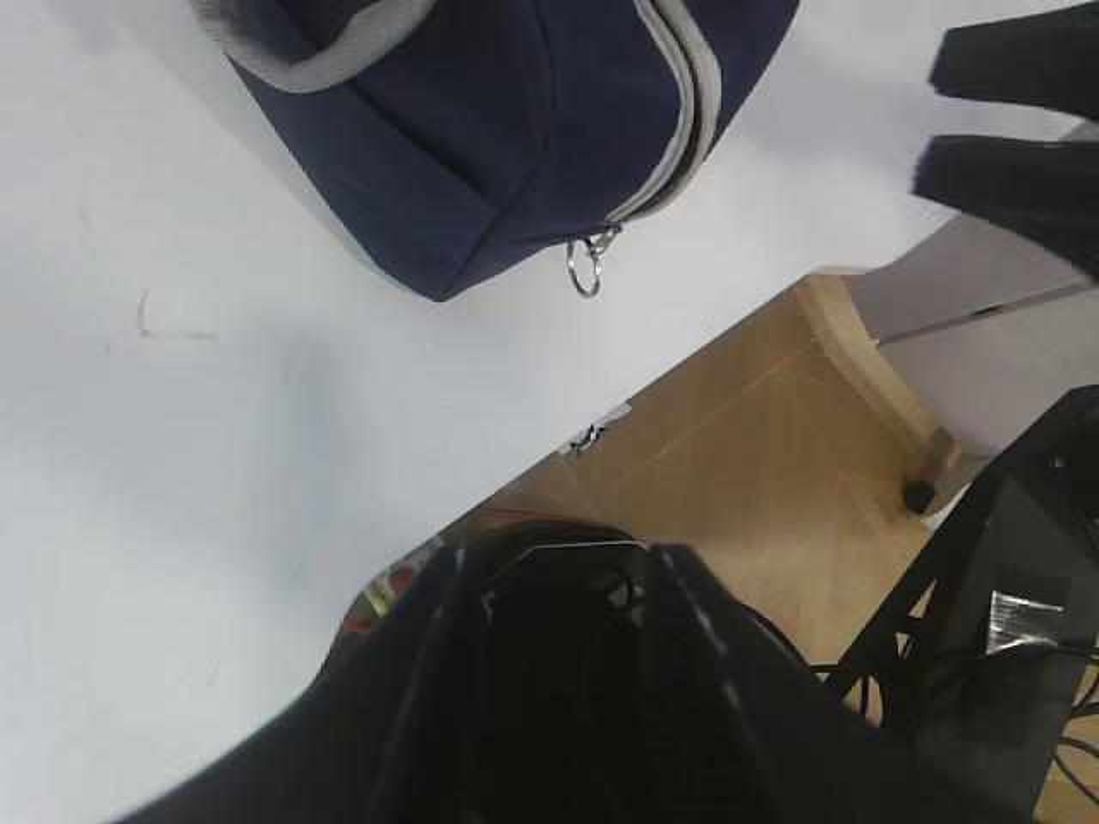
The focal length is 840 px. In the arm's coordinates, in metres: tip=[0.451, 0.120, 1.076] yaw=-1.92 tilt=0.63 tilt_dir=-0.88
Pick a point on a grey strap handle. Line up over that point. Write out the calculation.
Grey strap handle: at (368, 43)
Spot straight below the gripper: (339, 550)
Gap right in the image ~ -0.017 m (as if seen from straight overhead; perspective puts the point's pixel right of the landing spot)
Gap up in the image ~ 0.149 m
Image right, in the arm's axes = (cos(yaw), sin(yaw)) = (cos(-1.92), sin(-1.92)) = (-0.342, -0.940)
Image up, in the arm's axes = (-sin(yaw), cos(yaw)) = (0.940, -0.342)
Move = gap right * image right + gap up * image up = -0.017 * (-0.342, -0.940) + 0.149 * (0.940, -0.342) = (0.146, -0.035) m
Goal = tip + move = (0.451, 0.120) + (0.146, -0.035) = (0.597, 0.085) m
Length of the move = sqrt(0.146**2 + (-0.035)**2) = 0.150 m
Already lined up (within 0.02 m)? 0.150 >= 0.02, so no
